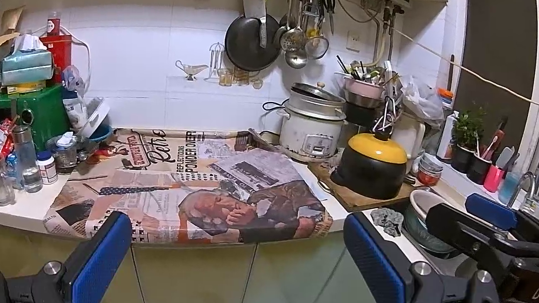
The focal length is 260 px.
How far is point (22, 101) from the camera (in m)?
0.562
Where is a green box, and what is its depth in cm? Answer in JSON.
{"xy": [44, 103], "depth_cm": 63.4}
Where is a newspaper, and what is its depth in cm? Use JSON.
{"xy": [187, 186], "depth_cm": 72.9}
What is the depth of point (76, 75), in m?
0.770
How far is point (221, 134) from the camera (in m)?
1.077
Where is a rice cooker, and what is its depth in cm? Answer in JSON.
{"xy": [314, 118], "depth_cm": 87.9}
